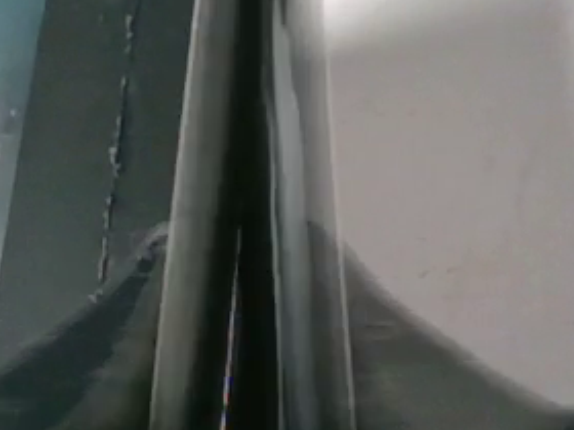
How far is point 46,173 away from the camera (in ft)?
1.507

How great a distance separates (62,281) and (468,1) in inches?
9.25

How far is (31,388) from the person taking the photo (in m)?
0.081

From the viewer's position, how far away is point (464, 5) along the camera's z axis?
379mm

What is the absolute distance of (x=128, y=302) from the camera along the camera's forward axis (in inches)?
4.19

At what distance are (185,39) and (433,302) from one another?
18.5cm

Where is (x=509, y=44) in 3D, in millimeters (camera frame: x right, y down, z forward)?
(92, -71, 366)

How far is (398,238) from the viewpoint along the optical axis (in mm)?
368

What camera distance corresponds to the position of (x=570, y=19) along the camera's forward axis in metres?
0.357

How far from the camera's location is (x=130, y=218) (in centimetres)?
42.9

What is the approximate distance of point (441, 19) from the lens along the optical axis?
38.2 centimetres

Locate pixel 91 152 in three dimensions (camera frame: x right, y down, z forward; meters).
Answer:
(-0.101, -0.032, 0.449)

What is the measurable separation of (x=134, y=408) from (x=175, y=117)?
363 mm

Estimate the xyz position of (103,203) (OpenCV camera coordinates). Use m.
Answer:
(-0.092, -0.006, 0.439)

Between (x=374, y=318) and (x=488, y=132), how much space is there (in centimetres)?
27.3

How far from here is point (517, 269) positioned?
1.129 feet
